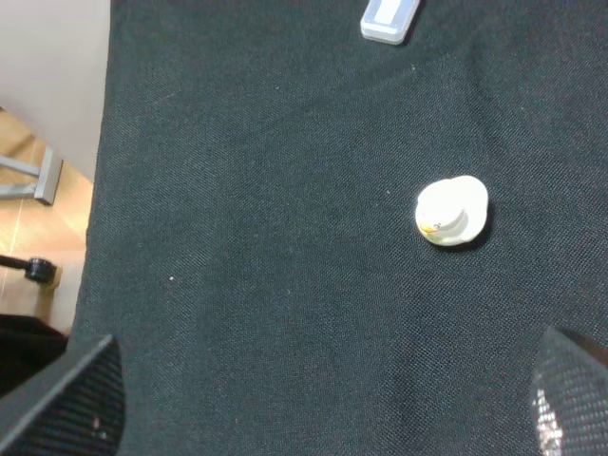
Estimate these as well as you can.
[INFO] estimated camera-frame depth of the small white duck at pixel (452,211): 36.2cm.
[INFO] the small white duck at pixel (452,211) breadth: 5.0cm.
